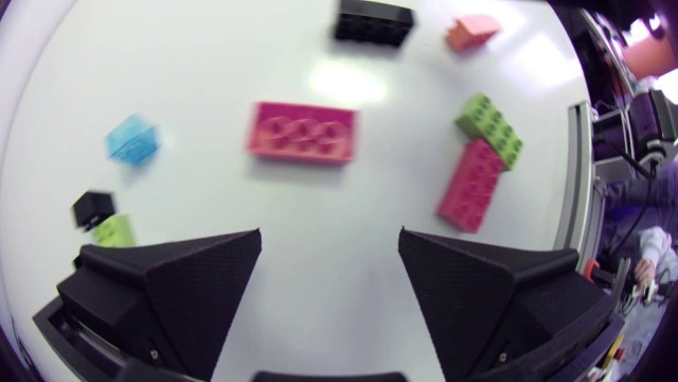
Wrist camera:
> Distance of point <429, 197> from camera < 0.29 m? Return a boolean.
true
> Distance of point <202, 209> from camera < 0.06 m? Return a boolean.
false
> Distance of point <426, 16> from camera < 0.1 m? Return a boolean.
false
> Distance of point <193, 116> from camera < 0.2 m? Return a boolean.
true
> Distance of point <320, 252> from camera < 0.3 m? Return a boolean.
true
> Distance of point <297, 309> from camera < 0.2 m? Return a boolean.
true
